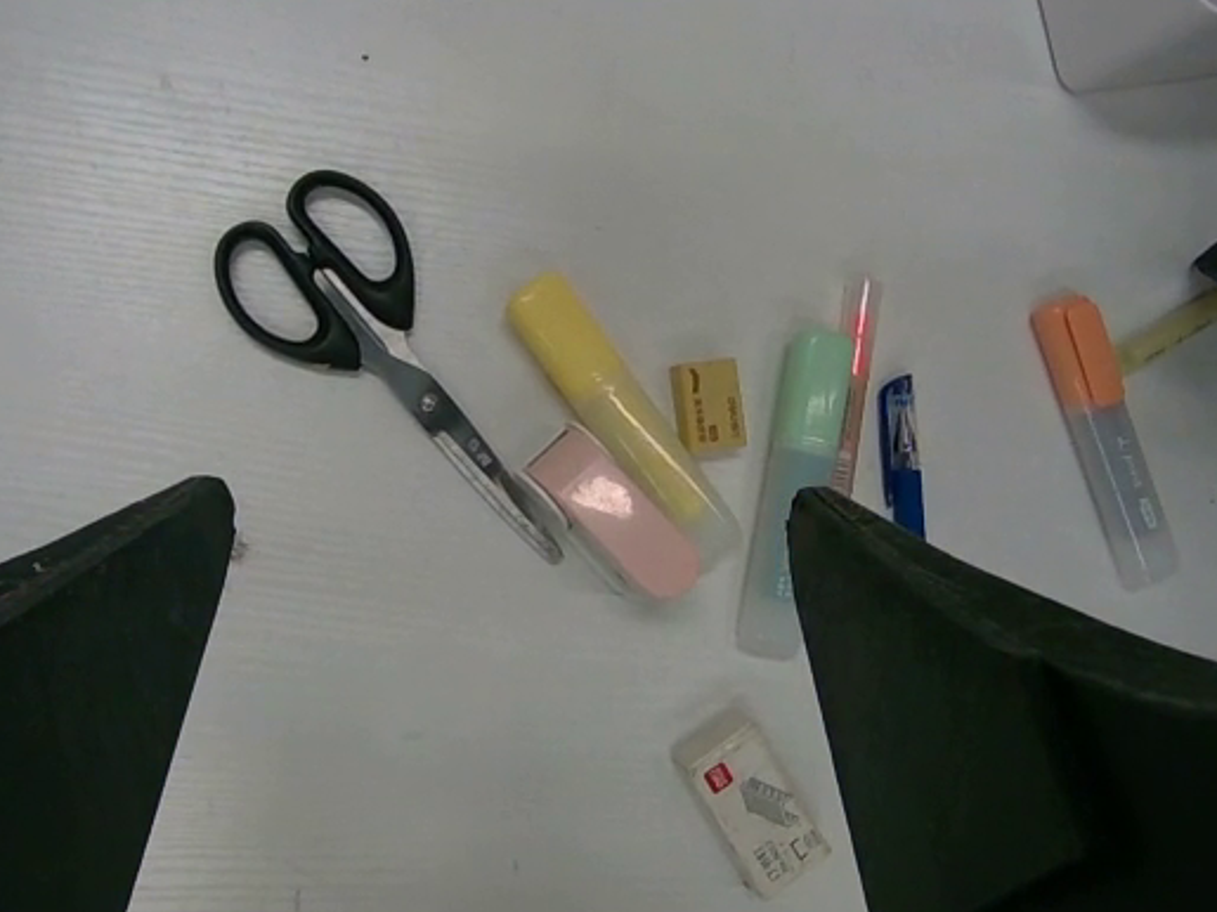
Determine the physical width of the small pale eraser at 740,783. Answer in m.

0.030 meters or so.

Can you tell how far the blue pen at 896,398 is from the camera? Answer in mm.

It's roughly 350 millimeters from the lens.

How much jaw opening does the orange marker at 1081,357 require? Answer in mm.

Just about 23 millimeters.

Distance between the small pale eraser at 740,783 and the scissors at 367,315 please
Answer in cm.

Estimated: 20.4 centimeters.

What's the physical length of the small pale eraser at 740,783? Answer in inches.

It's about 2.3 inches long.

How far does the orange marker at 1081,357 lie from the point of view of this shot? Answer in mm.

Roughly 357 millimeters from the viewpoint.

